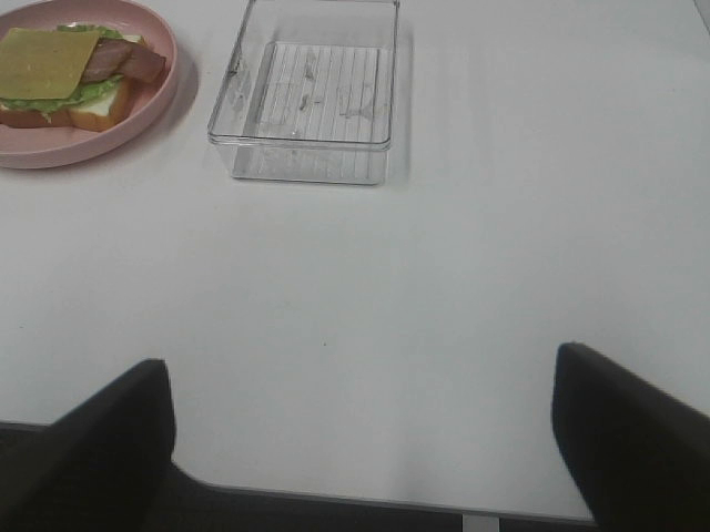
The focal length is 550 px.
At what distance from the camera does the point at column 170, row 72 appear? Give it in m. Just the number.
0.461
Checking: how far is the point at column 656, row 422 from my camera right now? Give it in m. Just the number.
0.085
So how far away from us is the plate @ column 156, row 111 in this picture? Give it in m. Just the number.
0.451
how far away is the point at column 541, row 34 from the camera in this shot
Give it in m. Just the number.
0.522
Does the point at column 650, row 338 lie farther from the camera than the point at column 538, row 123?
no
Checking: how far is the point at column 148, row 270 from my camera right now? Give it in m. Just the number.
0.382
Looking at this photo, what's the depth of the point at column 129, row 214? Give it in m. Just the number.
0.410
